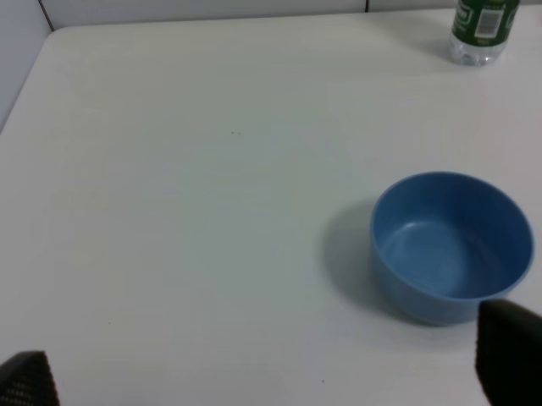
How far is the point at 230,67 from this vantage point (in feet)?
2.03

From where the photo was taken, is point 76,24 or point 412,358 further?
point 76,24

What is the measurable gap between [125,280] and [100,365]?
73 mm

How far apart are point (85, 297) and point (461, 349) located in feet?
0.96

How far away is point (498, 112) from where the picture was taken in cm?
53.8

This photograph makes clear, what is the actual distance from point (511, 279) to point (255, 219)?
0.21 metres

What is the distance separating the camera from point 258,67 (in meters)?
0.61

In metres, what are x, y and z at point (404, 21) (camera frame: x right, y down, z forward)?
(0.171, -0.227, 0.661)

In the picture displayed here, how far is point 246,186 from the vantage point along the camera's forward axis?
490mm

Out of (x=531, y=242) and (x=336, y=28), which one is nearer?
(x=531, y=242)

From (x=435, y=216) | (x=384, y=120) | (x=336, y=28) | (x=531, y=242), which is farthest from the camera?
(x=336, y=28)

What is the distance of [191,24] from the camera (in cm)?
68.8

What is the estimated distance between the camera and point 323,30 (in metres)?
0.66

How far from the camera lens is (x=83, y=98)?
0.59 metres

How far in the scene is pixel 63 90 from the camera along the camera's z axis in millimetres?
604

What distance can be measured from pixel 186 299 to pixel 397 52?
39.5cm

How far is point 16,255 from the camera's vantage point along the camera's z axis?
450 mm

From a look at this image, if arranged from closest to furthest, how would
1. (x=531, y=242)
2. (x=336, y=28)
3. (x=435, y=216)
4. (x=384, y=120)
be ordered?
(x=531, y=242) < (x=435, y=216) < (x=384, y=120) < (x=336, y=28)

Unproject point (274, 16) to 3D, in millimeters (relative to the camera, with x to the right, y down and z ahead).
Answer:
(6, -245, 692)

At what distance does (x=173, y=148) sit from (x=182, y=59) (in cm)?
15.9

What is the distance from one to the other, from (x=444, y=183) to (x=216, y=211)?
7.83 inches

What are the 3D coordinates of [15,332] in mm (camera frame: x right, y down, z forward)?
(-196, 103, 401)
